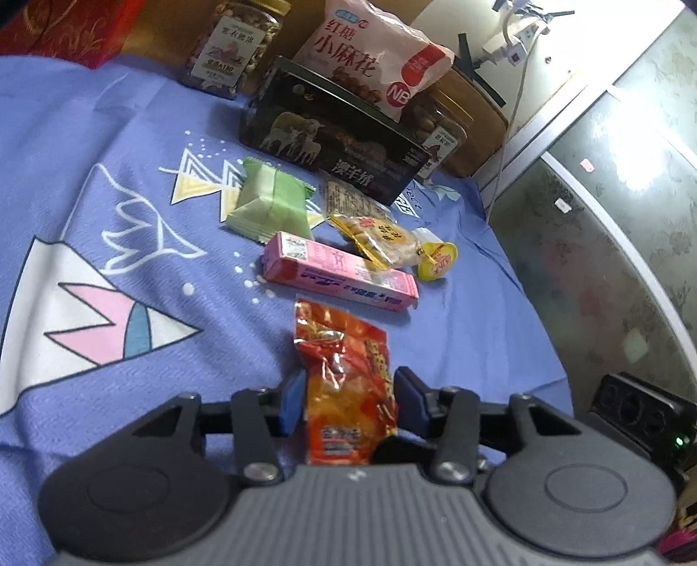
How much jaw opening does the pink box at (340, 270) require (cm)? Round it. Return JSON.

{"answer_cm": 3}

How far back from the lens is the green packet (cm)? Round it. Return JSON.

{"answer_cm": 20}

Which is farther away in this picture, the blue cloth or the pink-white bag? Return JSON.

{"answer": "pink-white bag"}

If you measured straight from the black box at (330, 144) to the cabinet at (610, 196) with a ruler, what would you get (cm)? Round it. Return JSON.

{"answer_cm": 59}

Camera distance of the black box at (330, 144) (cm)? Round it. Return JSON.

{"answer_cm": 30}

